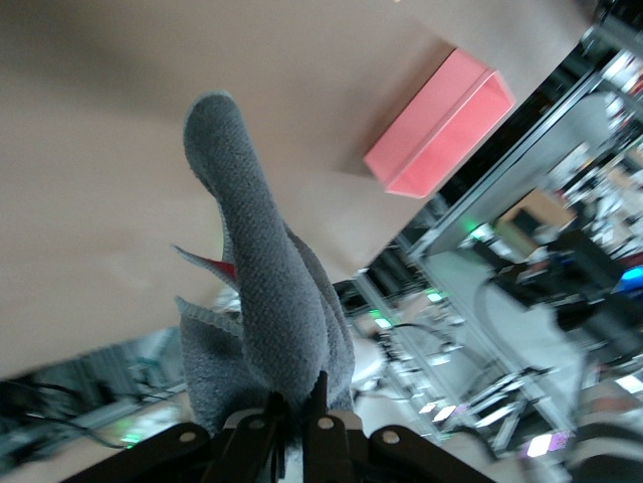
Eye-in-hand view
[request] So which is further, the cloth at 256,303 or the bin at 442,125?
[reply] The bin.
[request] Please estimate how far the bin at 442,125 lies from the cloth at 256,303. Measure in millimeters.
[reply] 798 millimetres.
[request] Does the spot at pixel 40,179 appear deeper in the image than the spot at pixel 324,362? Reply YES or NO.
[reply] YES.
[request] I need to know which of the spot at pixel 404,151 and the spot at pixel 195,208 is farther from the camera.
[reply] The spot at pixel 404,151.
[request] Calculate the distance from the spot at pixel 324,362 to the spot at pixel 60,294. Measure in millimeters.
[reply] 691 millimetres.
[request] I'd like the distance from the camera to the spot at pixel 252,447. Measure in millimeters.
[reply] 104 millimetres.
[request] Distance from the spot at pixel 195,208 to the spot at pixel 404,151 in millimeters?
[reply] 477 millimetres.
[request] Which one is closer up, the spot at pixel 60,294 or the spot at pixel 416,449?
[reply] The spot at pixel 416,449.
